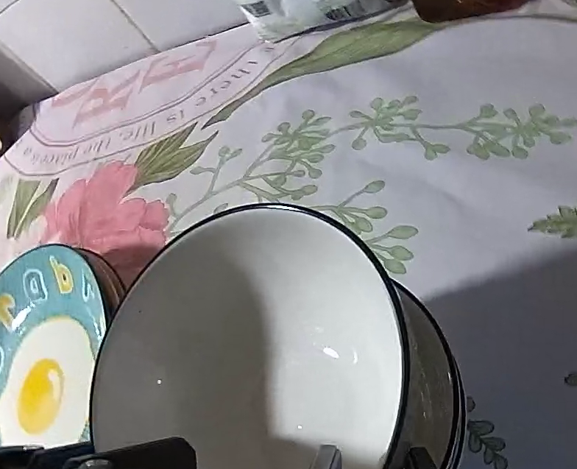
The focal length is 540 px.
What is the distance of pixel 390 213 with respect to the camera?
30.3 centimetres

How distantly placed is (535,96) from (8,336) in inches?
15.92

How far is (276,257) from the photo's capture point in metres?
0.178

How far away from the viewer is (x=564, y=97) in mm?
289

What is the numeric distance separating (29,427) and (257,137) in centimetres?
25.4

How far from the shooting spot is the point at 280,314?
0.186m

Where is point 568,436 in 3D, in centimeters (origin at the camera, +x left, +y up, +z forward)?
(-12.3, -8.7, 20.7)

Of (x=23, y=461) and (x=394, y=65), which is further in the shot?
(x=394, y=65)

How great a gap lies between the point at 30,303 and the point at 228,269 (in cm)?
26.5

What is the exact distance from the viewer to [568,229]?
0.252m

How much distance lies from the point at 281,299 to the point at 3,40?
503mm

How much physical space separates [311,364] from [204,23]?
39.0cm

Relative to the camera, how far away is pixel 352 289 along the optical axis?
0.163 metres

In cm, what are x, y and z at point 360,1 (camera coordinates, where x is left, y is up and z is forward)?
(-4.7, 17.5, 37.9)

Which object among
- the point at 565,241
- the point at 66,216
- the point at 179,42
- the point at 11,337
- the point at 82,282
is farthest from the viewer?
the point at 179,42

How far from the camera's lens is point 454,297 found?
0.862 feet

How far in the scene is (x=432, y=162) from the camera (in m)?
0.307

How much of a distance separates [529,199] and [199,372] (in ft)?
0.621

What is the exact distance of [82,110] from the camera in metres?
0.526

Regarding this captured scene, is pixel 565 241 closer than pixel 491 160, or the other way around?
pixel 565 241

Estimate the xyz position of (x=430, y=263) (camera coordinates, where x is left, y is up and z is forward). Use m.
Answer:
(-0.073, -0.014, 0.278)

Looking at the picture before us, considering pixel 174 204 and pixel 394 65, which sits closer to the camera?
pixel 394 65

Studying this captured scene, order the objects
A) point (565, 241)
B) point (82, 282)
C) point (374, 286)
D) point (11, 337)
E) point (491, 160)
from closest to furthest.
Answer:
point (374, 286), point (565, 241), point (491, 160), point (82, 282), point (11, 337)
